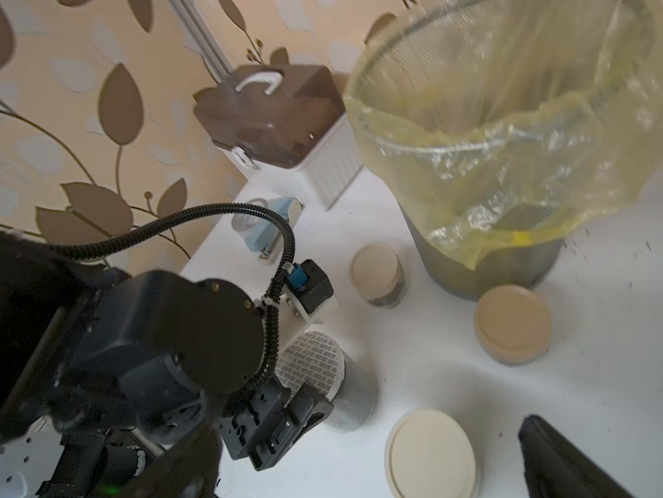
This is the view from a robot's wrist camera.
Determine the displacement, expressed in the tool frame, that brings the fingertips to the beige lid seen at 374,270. Right: 0.7 centimeters; down: 13.1 centimeters; forward: 35.5 centimeters.
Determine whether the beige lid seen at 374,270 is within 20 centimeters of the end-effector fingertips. No.
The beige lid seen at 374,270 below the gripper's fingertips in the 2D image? No.
